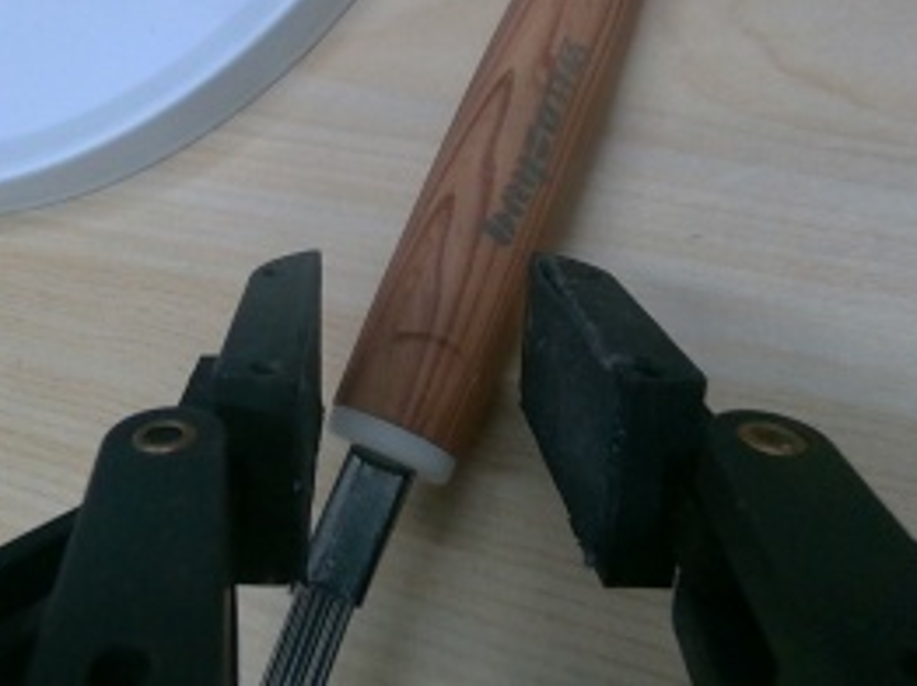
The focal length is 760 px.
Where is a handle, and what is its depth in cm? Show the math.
Position in the image: (446, 309)
Opposite edges: (449, 134), (563, 180)
Span in the image = √((563 − 449)² + (180 − 134)²) = 123 px
Real span ≈ 2.0 cm
Depth = focal length × real span / span in the image = 760 × 2.0 / 123 = 12.4 cm
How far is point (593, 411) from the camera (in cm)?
7.6
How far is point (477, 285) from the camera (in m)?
0.114
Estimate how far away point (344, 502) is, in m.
0.094
